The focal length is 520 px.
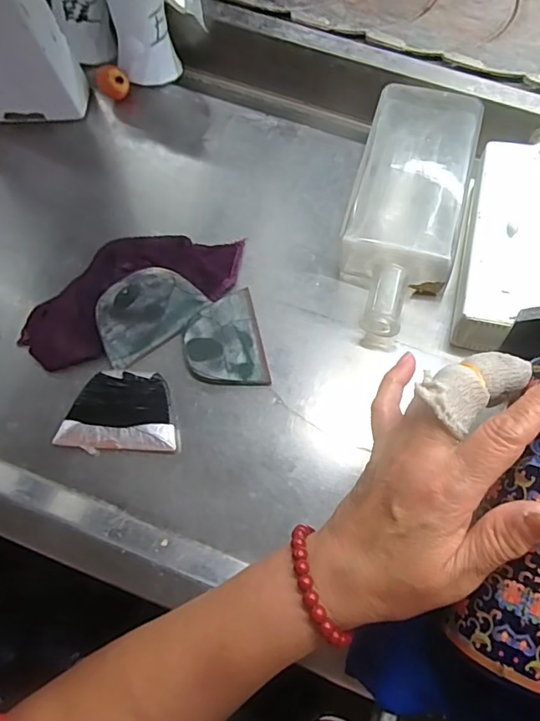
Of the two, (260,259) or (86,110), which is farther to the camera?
(86,110)

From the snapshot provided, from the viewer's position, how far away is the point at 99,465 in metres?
0.399

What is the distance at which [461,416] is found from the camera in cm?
23.1

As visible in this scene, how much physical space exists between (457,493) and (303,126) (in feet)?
1.327

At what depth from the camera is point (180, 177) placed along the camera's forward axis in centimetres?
49.7

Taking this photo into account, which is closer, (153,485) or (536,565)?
(536,565)

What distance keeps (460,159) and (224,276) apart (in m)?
0.214

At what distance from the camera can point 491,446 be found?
21.8cm

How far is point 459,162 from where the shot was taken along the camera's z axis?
1.332ft

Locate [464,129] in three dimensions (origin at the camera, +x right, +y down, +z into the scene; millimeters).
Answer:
(163, -190, 415)

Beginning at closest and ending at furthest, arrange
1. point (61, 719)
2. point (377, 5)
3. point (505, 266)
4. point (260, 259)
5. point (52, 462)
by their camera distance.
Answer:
point (61, 719) → point (505, 266) → point (52, 462) → point (260, 259) → point (377, 5)

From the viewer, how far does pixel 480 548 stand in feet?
0.699

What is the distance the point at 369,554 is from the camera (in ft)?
0.766

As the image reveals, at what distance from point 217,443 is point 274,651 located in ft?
0.551

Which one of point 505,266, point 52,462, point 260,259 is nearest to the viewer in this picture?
point 505,266

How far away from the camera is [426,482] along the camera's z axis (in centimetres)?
22.5

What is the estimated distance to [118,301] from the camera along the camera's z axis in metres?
0.419

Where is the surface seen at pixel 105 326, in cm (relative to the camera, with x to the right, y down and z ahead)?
(-11.9, -2.4, 41.7)

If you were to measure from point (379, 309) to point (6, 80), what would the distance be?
1.281 feet

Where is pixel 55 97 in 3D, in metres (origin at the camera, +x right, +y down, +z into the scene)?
(-0.184, -0.232, 0.511)

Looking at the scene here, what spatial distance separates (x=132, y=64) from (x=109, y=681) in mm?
509

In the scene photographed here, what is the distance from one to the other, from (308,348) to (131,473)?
0.524ft
